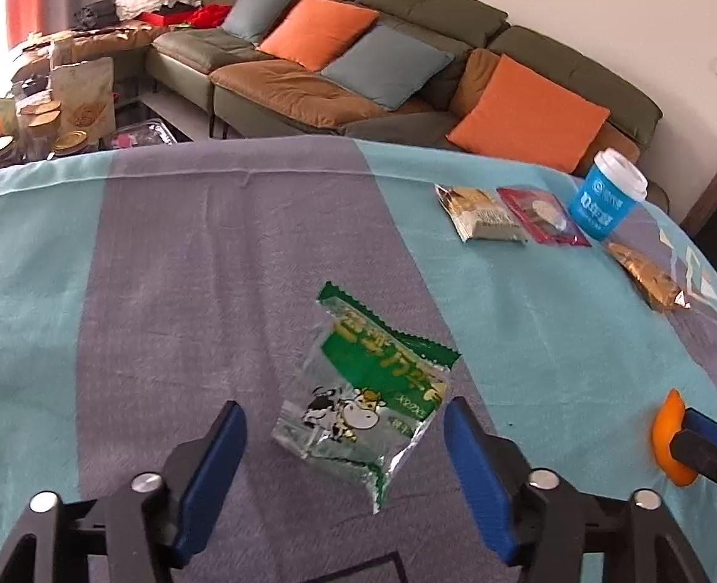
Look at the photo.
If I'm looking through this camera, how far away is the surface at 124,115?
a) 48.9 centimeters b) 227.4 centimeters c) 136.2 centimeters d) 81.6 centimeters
d
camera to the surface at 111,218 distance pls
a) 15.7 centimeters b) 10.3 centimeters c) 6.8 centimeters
a
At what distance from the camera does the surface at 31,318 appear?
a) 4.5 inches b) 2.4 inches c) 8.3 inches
a
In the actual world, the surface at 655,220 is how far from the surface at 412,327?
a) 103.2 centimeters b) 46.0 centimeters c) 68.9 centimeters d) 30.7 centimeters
b
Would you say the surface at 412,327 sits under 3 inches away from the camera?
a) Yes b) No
b
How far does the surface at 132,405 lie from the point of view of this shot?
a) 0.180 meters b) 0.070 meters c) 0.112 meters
c
